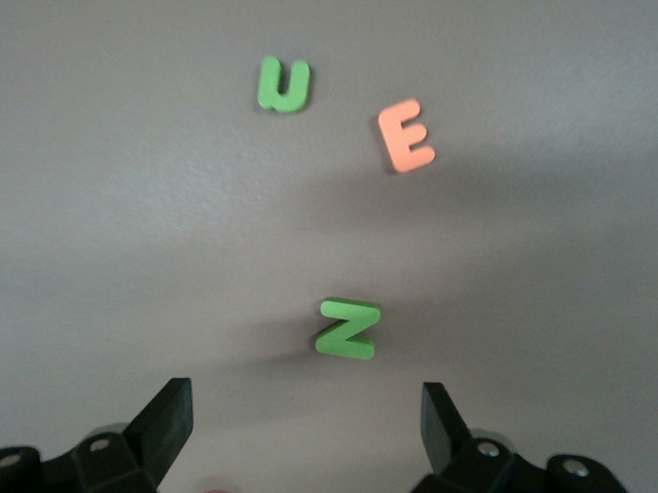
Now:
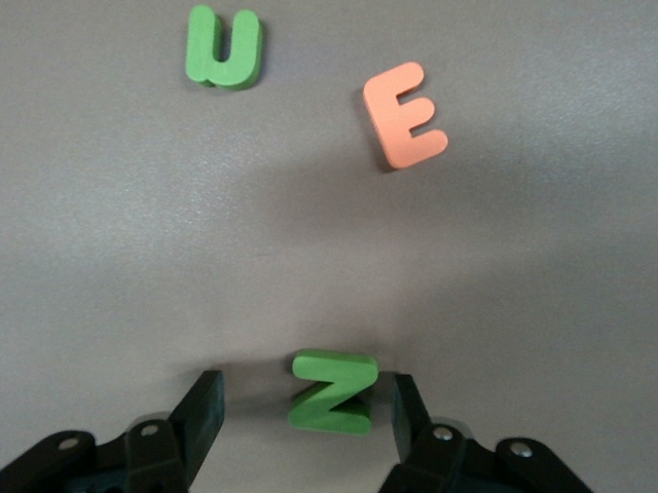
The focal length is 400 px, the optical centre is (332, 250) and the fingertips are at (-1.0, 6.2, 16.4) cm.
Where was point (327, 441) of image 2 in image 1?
[342, 363]
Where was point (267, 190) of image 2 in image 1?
[308, 183]
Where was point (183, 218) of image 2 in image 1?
[248, 200]
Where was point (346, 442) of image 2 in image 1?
[356, 363]
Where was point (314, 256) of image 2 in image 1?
[338, 231]
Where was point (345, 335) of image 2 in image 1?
[358, 288]
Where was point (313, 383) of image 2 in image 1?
[334, 321]
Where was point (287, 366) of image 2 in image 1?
[316, 307]
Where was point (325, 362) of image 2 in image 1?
[343, 305]
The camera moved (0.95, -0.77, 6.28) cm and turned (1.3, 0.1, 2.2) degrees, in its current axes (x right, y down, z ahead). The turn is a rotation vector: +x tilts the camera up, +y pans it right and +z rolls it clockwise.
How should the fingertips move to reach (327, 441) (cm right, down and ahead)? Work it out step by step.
Match in image 1: (342, 363)
Lens distortion: small
Corrected for the turn = (342, 363) rotated by (-1.3, -0.1, -2.2) degrees = (346, 372)
Shift in y = 372 − 441 = -69 px
Pixels from centre = 372 − 250 = 122 px
Depth = (focal length × move down − pixels from centre × move ahead) ÷ shift = (400 × (-0.77) − 122 × 6.28) ÷ (-69) = (-308 − 766.16) ÷ (-69) = -1074.16 ÷ (-69) = 15.6 cm
Right of the camera = (x − centre x) × depth ÷ focal length = (327 − 332) × 15.6 ÷ 400 = -0.2 cm
Down from the camera = (y − centre y) × depth ÷ focal length = (441 − 250) × 15.6 ÷ 400 = 7.4 cm
Offset = (right, down, depth) − fingertips = (-0.2, 7.4, 15.6) − (-1.0, 6.2, 16.4) = (0.8, 1.2, -0.8) cm
Is that point where the fingertips would close? maybe
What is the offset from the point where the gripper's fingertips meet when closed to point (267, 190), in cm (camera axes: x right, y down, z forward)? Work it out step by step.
Match in image 1: (308, 183)
Lens distortion: small
Corrected for the turn = (308, 183) rotated by (-1.3, -0.1, -2.2) degrees = (305, 193)
Shift in x = 305 − 267 = 38 px
Pixels from centre = 305 − 332 = -27 px
Depth = (focal length × move right − pixels from centre × move ahead) ÷ shift = (400 × 0.95 − (-27) × 6.28) ÷ 38 = (380 − (-169.56)) ÷ 38 = 549.56 ÷ 38 = 14.5 cm
Right of the camera = (x − centre x) × depth ÷ focal length = (267 − 332) × 14.5 ÷ 400 = -2.4 cm
Down from the camera = (y − centre y) × depth ÷ focal length = (190 − 250) × 14.5 ÷ 400 = -2.2 cm
Offset = (right, down, depth) − fingertips = (-2.4, -2.2, 14.5) − (-1.0, 6.2, 16.4) = (-1.4, -8.4, -1.9) cm
Is that point where the fingertips would close? no
